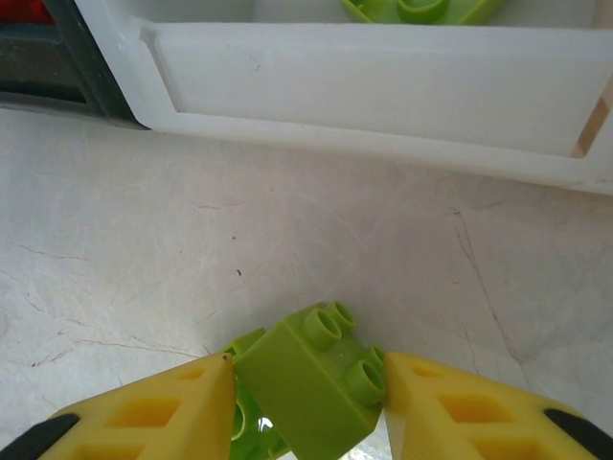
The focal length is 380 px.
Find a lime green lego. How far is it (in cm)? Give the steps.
Location: (316, 382)
Opposite edges: (278, 323), (364, 437)
Size in pixels = sqrt((364 - 278)^2 + (437 - 323)^2) = 143 px
True size: about 3.1 cm
Depth = focal length * true size / size in pixels = 380 * 3.1 / 143 = 8.2 cm
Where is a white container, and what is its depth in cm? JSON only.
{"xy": [496, 100], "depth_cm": 6.7}
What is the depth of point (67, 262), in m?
0.156
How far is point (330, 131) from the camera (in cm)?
8.4
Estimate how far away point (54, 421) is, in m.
0.062
